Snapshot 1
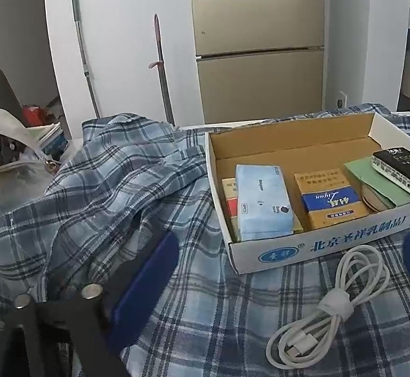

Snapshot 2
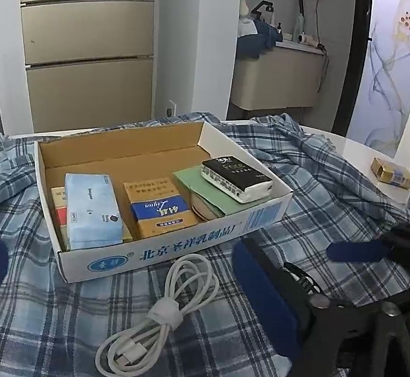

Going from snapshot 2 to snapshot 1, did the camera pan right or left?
left
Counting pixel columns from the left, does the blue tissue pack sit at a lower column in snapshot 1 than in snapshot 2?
no
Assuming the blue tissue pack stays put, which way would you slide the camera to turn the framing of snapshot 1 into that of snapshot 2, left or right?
right
